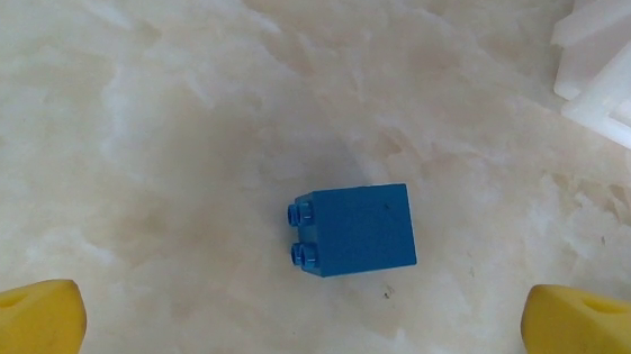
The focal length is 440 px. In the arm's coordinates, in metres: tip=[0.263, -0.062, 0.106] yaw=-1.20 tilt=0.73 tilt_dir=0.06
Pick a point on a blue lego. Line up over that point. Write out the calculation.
Blue lego: at (355, 229)
Where the gripper would land: (240, 277)
Gap right in the image ≈ 0.037 m
Gap up in the image ≈ 0.019 m
Image right, in the arm's axes = (cos(yaw), sin(yaw)) = (cos(-1.20), sin(-1.20)) = (0.362, -0.932)
Image up, in the arm's axes = (-sin(yaw), cos(yaw)) = (0.932, 0.362)
Move = gap right × image right + gap up × image up = 0.037 × (0.362, -0.932) + 0.019 × (0.932, 0.362) = (0.031, -0.028) m
Goal = tip + move = (0.263, -0.062) + (0.031, -0.028) = (0.294, -0.090) m
Length of the move = √(0.031² + (-0.028)²) = 0.042 m
Lined up before the move (within 0.02 m)? 0.042 ≥ 0.02, so no
